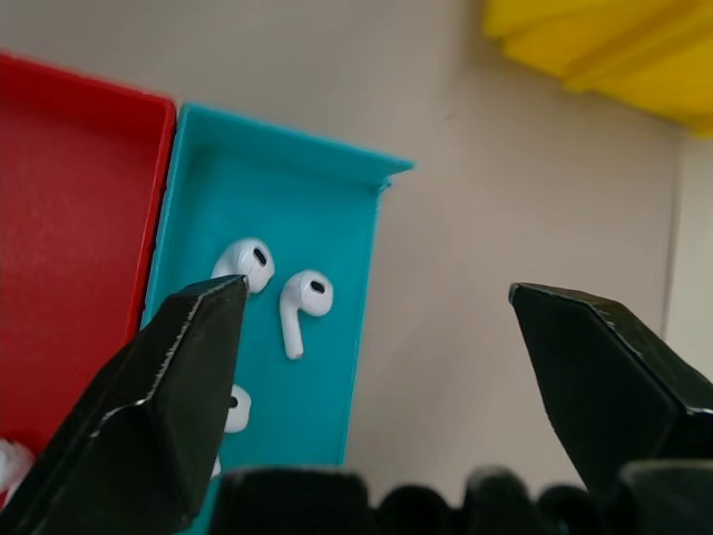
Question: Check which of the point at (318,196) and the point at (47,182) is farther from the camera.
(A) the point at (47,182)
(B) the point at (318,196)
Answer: B

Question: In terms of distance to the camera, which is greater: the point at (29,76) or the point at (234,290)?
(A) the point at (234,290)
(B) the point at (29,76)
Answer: B

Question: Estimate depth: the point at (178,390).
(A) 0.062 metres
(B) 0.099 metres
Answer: A

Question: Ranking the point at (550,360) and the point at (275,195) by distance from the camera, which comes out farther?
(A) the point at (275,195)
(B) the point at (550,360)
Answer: A

